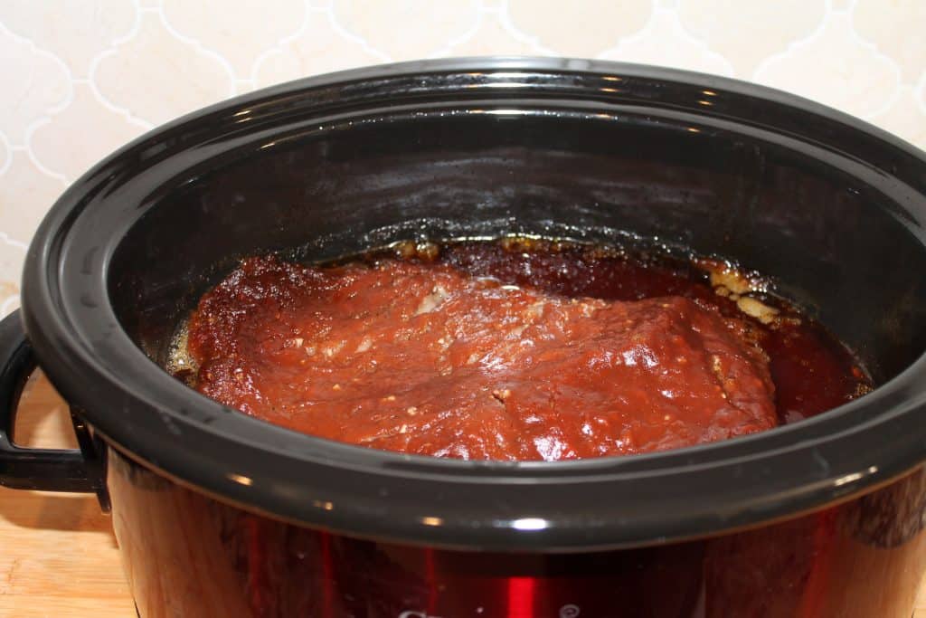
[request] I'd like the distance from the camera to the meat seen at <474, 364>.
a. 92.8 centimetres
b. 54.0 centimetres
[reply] b.
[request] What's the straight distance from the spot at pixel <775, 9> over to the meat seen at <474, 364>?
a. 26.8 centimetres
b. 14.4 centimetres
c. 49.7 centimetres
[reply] a.
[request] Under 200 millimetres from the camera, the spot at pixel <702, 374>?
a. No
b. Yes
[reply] a.
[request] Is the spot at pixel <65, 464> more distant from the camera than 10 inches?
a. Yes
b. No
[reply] a.
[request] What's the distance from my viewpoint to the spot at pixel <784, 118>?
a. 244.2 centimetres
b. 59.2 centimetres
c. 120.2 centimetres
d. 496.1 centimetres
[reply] b.
